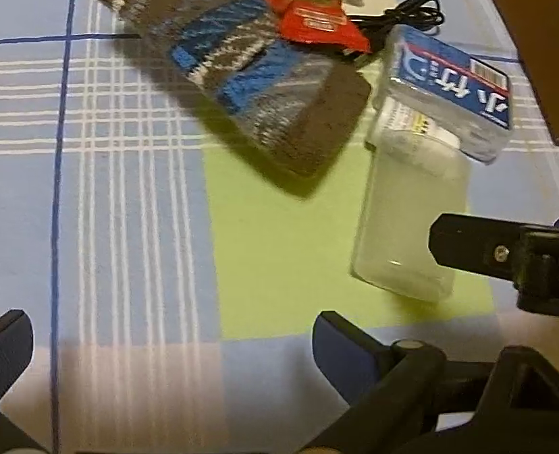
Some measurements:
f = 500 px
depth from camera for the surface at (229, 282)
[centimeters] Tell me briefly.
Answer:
Roughly 22.8 centimeters from the viewpoint.
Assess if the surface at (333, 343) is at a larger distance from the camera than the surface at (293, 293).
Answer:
No.
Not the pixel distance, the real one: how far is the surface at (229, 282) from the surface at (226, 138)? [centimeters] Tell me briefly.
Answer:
Looks like 7.6 centimeters.
